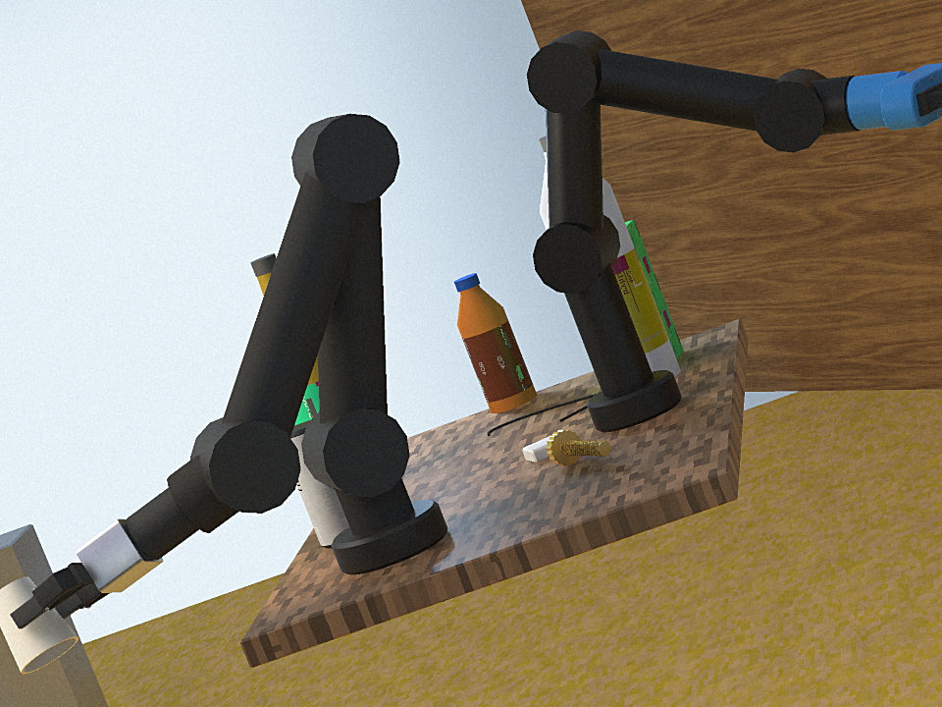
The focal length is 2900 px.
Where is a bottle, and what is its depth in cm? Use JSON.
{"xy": [492, 348], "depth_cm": 355.9}
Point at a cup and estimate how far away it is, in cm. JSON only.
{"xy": [36, 633], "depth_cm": 286.0}
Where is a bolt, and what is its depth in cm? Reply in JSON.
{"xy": [572, 448], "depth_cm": 306.2}
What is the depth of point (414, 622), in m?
6.977
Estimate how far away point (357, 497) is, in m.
2.953
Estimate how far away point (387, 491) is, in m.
2.955
